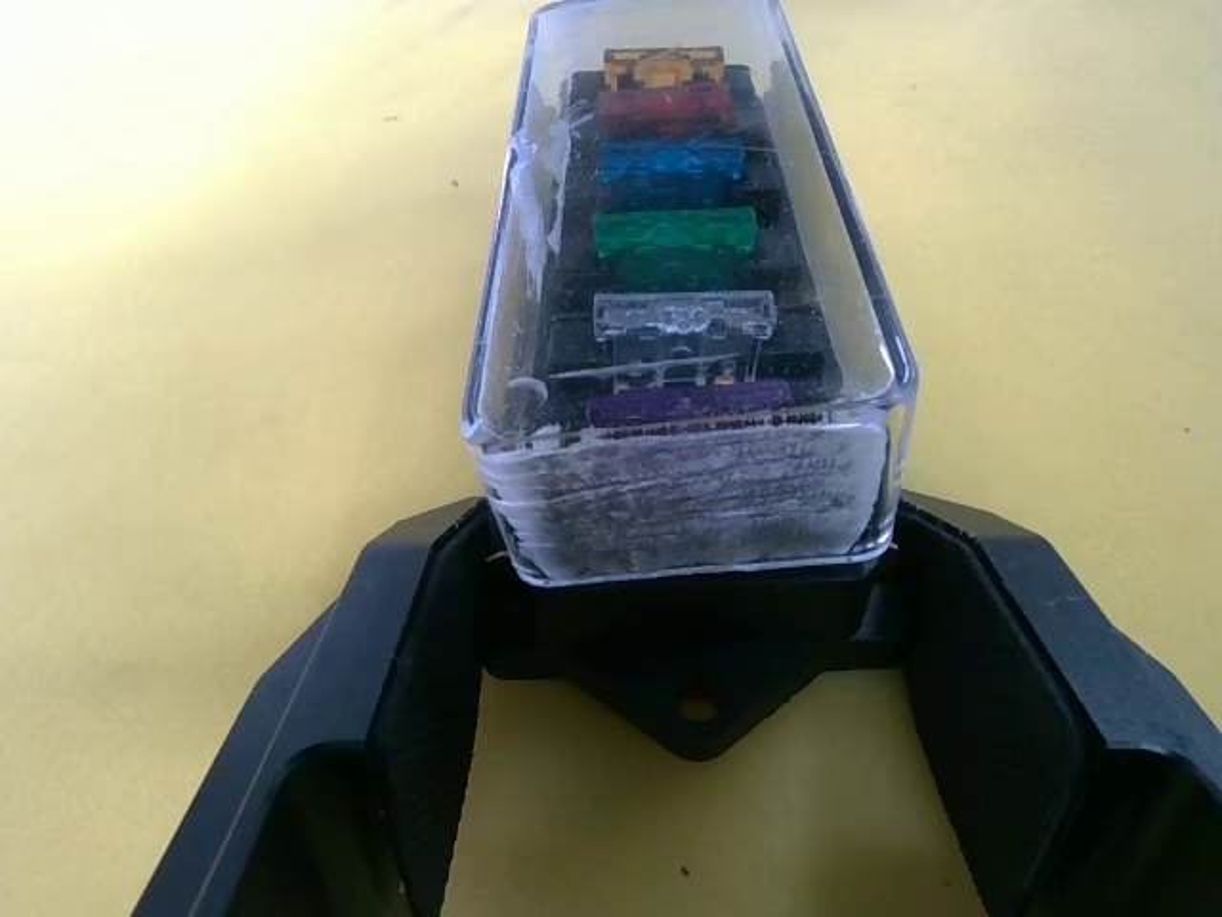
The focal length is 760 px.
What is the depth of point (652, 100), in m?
0.117
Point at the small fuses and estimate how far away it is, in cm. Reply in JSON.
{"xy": [673, 232], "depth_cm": 9.7}
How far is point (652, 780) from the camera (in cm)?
8.8
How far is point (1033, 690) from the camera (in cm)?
6.2
